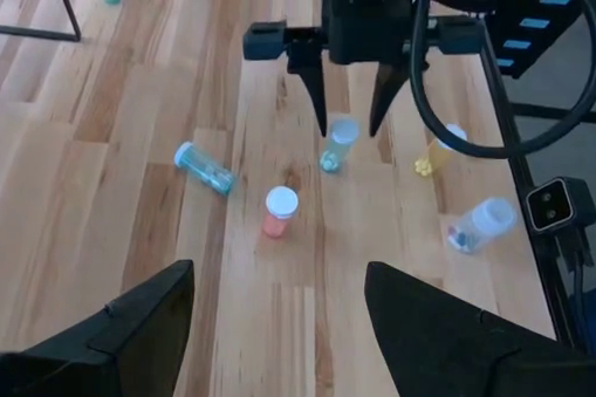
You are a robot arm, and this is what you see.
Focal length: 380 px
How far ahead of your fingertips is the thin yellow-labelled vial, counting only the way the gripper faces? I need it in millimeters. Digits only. 309
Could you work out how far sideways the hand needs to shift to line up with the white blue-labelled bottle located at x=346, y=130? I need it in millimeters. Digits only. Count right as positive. +77
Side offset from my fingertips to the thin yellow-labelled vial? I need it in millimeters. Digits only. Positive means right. +185
